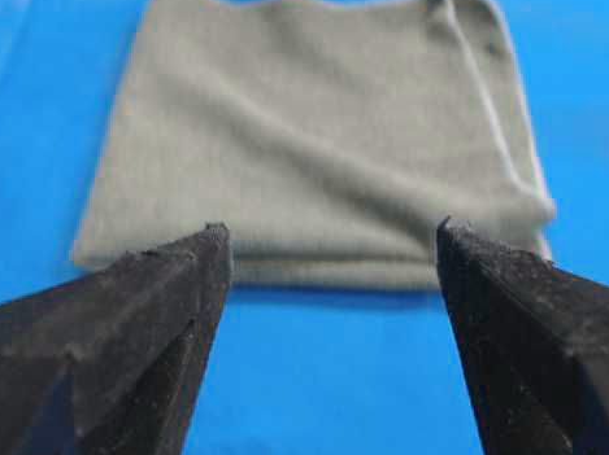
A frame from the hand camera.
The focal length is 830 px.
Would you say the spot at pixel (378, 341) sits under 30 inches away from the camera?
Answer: yes
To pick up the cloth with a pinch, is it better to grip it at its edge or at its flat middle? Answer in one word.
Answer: Edge
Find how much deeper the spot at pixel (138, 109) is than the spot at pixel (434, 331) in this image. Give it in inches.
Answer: 3.2
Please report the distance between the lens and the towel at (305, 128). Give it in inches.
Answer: 18.7
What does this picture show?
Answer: A folded greyish-beige cloth lies on a bright blue surface, with two dark gripper fingers reaching in from the bottom corners.
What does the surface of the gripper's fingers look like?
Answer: It is dark with a rough, speckled look.
